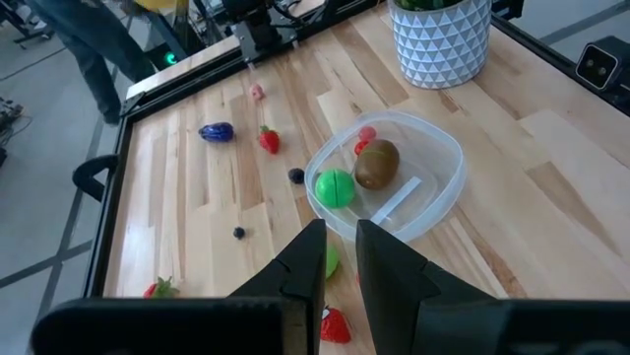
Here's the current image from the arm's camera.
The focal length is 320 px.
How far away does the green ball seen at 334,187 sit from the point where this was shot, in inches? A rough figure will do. Around 15 inches.
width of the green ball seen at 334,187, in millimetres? About 48 millimetres across.
